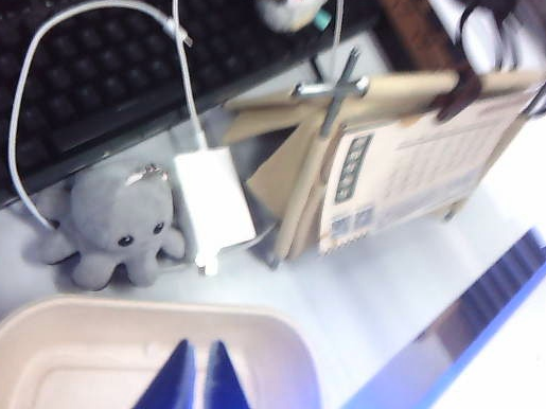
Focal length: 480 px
Q: Suppose a light puff of air blows the fluffy octopus at [117, 234] slightly toward the camera's right. Do the fluffy octopus at [117, 234] and the white adapter at [214, 201] end up closer together or further apart?
A: Closer together
Q: In a mirror-image copy of this photo, is the white adapter at [214, 201] to the left or right of the fluffy octopus at [117, 234]?
A: Left
